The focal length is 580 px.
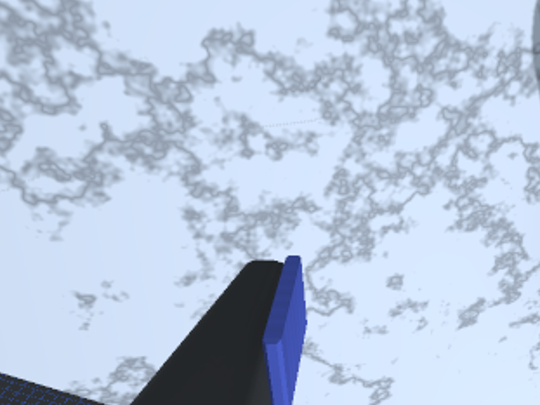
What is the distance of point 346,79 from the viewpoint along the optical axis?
6.19 inches

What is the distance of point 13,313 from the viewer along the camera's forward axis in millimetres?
189

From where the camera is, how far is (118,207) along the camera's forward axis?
0.172 m

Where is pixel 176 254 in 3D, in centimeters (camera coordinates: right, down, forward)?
(-2.7, 1.6, 18.3)

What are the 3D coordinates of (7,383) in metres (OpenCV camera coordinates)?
(-0.476, 0.338, 1.177)

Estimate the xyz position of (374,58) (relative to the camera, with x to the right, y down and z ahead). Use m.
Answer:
(0.028, -0.039, 0.155)

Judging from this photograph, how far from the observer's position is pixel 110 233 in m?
0.177

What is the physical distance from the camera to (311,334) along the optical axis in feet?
0.684

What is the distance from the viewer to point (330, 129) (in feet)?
0.541

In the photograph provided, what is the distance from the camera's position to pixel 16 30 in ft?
0.476

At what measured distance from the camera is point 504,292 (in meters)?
0.209

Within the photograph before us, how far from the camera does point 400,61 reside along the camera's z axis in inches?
6.13
